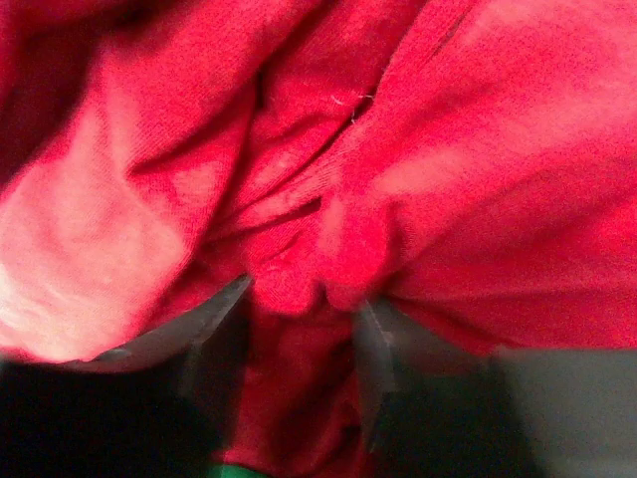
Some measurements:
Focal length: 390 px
Query: Would the dark red soft cloth t-shirt at <397, 178> be more than 0.2 m from the camera in this shot?
a) No
b) Yes
Result: a)
Query: Which is the closer of the two, the spot at <289, 437> or the spot at <183, 103>?
a) the spot at <183, 103>
b) the spot at <289, 437>
Result: a)
Query: Guess how far the spot at <327, 267> is from the lens.
a) 0.153 m
b) 0.077 m
c) 0.108 m
Result: c)
